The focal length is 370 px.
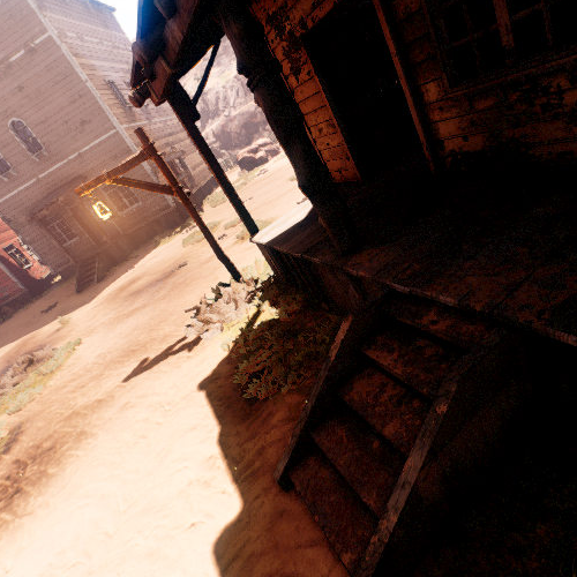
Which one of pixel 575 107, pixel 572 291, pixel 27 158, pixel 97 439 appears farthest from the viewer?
pixel 27 158

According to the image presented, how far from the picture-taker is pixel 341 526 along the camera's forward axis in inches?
97.4

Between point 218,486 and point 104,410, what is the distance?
358 centimetres

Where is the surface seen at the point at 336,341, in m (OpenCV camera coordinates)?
(0.42, 0.44, 3.10)

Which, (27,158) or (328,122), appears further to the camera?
(27,158)

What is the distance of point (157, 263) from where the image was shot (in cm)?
1433

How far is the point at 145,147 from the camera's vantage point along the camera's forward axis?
6765mm

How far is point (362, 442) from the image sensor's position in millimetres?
2738

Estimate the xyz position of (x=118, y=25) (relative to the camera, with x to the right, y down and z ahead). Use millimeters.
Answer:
(-9599, -15011, 22159)

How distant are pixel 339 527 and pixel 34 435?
6.60 metres

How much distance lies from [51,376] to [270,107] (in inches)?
348

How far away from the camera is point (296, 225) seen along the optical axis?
5813mm

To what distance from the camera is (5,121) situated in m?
17.7

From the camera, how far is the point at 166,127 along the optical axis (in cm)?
2228

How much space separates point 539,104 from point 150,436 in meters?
5.62

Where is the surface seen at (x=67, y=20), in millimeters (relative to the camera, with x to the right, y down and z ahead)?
(-9637, -11834, 17295)

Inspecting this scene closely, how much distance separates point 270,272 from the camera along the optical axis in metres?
7.47

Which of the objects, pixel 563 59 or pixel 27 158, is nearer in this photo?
pixel 563 59

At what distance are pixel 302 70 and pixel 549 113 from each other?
381 centimetres

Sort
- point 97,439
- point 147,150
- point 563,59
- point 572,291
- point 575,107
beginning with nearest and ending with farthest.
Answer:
point 572,291 → point 563,59 → point 575,107 → point 97,439 → point 147,150

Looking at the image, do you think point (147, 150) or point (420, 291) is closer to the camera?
point (420, 291)

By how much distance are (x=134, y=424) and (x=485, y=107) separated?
19.2 ft

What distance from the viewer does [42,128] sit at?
58.1ft
